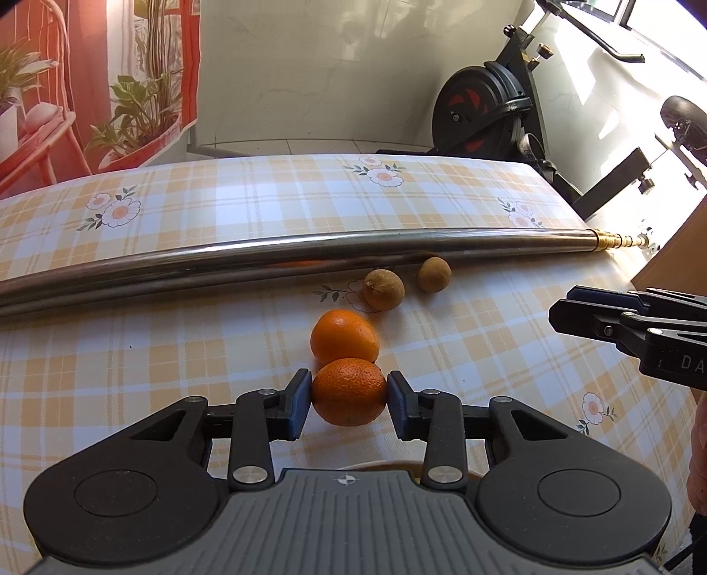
Which lies at a shorter distance from the camera: the spot at (176,143) or the long steel pole located at (309,261)?
the long steel pole located at (309,261)

Calculate the distance from the long steel pole located at (309,261) to the exercise bike located at (486,110).
about 1069 millimetres

Find the depth of the exercise bike located at (486,110).
about 929 millimetres

What is the distance between the camera and the spot at (99,121)?
about 506 millimetres

Which is nearest the camera out of the spot at (303,130) and the spot at (212,424)?
the spot at (212,424)

What's the distance from my viewpoint to the spot at (435,435)?
about 77 millimetres

